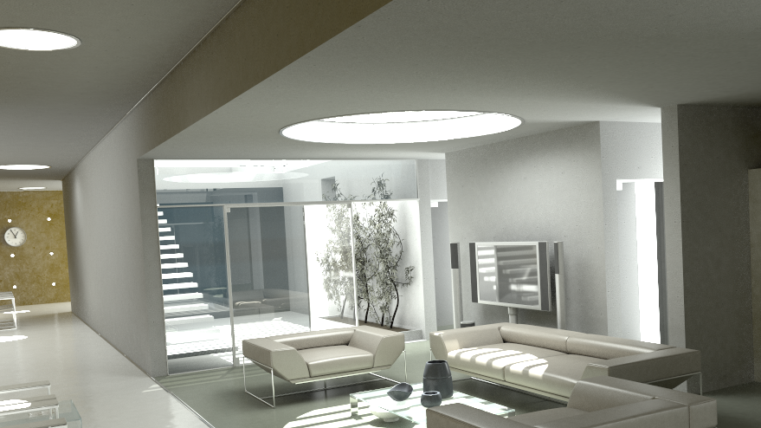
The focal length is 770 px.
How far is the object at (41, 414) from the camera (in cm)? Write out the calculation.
Edges: (28, 413), (57, 413)
Physical size ≈ 24.3 cm
Apparent size = 57 − 28 = 29 px
Distance from the camera = focal length × physical size / apparent size = 770 × 24.3 / 29 = 645.2 cm
